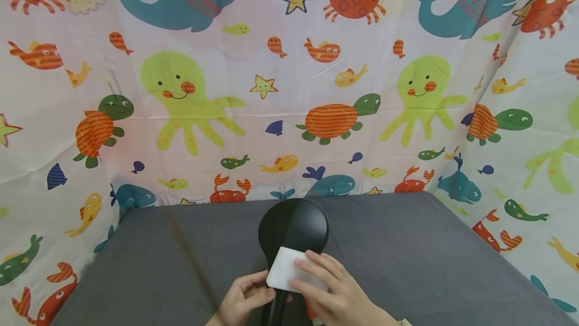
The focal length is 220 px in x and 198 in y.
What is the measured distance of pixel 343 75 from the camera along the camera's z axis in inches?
21.16

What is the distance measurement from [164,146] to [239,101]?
24.8cm

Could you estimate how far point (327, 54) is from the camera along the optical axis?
0.50 meters

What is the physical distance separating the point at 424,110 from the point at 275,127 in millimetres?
422

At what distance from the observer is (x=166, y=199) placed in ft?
2.27

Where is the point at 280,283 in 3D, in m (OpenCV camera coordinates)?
(-0.011, 0.192, 0.315)

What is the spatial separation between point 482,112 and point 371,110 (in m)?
0.37

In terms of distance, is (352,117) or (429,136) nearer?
(352,117)

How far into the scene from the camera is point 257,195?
2.372 ft

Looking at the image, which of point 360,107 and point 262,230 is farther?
point 360,107

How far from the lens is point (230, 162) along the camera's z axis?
638 mm

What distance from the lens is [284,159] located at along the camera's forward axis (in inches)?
25.89

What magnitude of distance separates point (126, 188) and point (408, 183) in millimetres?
917

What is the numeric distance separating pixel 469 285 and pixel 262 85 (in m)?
0.69

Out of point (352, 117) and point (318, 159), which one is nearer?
point (352, 117)

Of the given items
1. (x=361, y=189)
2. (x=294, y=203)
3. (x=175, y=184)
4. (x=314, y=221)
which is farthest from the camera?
(x=361, y=189)

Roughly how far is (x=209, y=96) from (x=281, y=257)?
427 mm

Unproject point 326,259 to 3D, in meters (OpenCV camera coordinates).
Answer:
(0.058, 0.161, 0.332)

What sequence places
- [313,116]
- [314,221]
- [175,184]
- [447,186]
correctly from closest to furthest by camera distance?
[314,221], [313,116], [175,184], [447,186]

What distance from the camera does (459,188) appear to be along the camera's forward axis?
795 mm

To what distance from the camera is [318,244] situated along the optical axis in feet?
1.15

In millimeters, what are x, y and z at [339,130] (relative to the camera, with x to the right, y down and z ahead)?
(145, -103, 624)

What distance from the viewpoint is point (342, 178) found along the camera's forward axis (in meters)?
0.73
